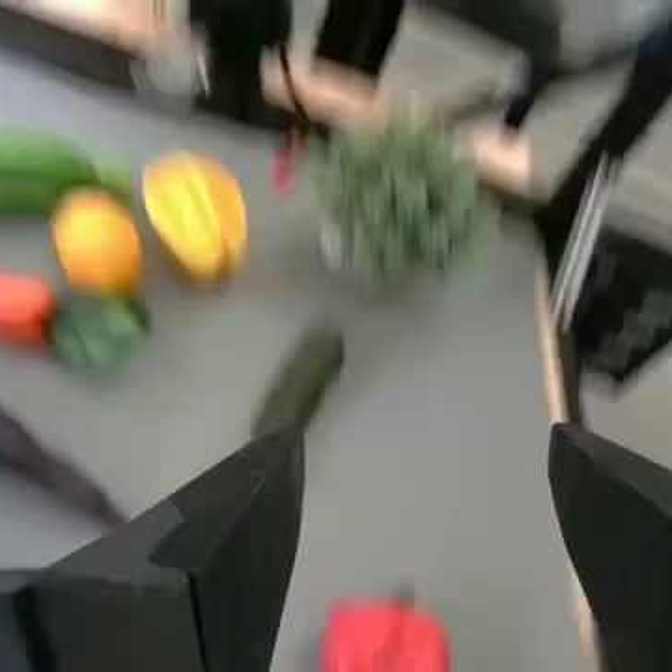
Is the gripper's horizontal pixel coordinate larger or smaller than the carrot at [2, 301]'s, when x is measured from the right edge of the camera image?

smaller

If this image were displayed mirrored, would the carrot show up on the right or left half?

right

